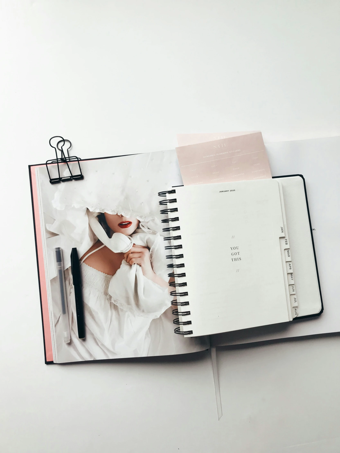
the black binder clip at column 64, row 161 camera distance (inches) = 24
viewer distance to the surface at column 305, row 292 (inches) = 23
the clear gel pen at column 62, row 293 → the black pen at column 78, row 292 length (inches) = 1
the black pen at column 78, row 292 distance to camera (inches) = 23
